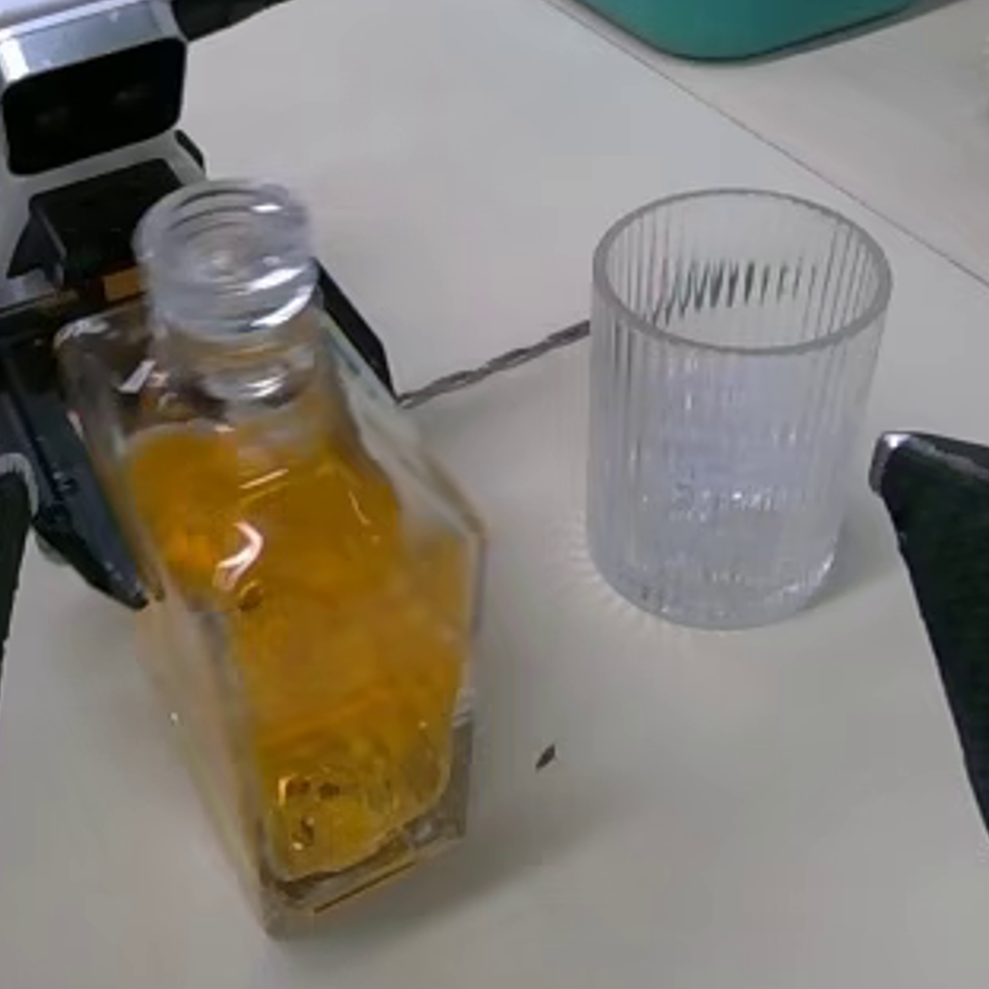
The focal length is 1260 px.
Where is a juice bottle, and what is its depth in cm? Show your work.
Location: (309, 553)
Edge pixels: (158, 593), (439, 470)
Apparent span = sqrt((439 - 158)^2 + (593 - 470)^2) = 307 px
True span ≈ 5.6 cm
Depth = focal length * true span / apparent span = 1260 * 5.6 / 307 = 23.0 cm
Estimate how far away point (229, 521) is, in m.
0.213
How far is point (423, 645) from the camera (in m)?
0.228
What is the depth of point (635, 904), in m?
0.271
